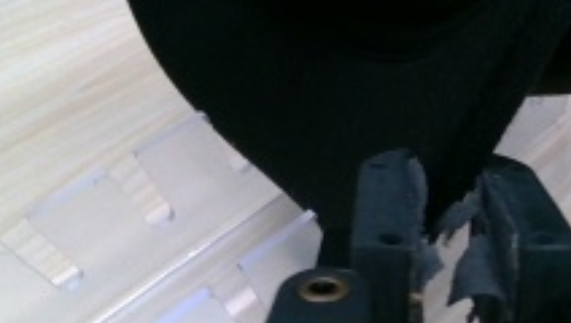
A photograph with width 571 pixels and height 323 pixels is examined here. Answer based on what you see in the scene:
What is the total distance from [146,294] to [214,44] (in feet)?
0.358

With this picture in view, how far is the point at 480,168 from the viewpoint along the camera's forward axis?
0.104 m

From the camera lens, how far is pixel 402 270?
78 mm

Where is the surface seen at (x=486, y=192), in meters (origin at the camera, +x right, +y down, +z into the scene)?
(0.034, 0.005, 0.095)

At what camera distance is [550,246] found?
0.239ft

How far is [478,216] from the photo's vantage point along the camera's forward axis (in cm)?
9.6

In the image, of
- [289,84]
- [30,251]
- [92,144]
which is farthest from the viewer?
[92,144]

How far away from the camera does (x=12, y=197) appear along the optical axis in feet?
1.022

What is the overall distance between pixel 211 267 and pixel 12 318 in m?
0.072

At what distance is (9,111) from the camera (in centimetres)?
35.8

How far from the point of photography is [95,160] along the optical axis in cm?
32.1

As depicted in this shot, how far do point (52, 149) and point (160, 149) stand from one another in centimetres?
13.3

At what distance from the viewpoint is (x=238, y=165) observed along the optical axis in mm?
249

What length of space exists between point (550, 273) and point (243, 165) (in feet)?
0.608

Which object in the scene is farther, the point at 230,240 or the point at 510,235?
the point at 230,240

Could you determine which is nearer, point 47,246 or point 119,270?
point 47,246

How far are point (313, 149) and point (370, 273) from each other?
0.351ft

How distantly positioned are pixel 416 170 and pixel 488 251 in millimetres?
22

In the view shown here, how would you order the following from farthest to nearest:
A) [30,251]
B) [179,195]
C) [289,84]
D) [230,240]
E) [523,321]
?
[230,240], [179,195], [30,251], [289,84], [523,321]

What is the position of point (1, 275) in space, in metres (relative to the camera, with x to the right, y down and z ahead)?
(-0.091, 0.038, 0.211)

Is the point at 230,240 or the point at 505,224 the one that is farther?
the point at 230,240

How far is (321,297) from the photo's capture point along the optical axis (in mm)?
73

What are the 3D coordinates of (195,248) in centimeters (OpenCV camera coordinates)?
(-3.7, 3.8, 26.0)
